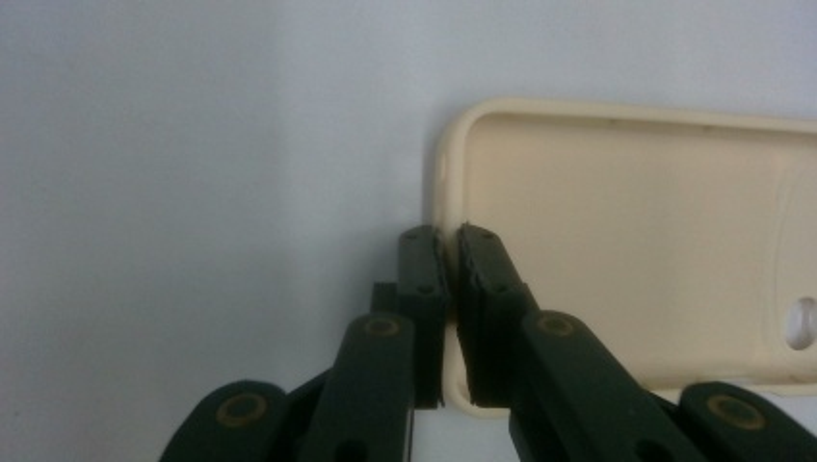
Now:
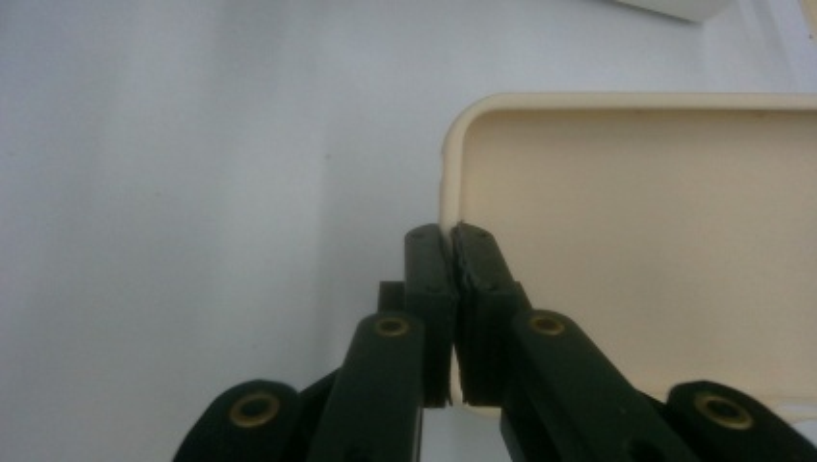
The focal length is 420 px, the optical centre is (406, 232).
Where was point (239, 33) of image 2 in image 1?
out of view
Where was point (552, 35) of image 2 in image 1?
out of view
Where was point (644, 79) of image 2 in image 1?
out of view
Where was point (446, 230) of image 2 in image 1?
moved
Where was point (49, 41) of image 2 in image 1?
out of view
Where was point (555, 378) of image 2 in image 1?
on the gripper
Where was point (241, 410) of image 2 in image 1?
on the gripper
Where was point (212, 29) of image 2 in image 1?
out of view
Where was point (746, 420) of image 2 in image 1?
on the gripper
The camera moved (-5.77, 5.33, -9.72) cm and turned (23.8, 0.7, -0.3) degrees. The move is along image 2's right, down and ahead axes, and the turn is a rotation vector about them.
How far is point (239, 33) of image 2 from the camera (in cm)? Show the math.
Same point in image 1: out of view, so can't triangulate
Estimated depth ≈ 18.4 cm
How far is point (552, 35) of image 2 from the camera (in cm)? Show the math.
Same point in image 1: out of view, so can't triangulate
Estimated depth ≈ 23.6 cm
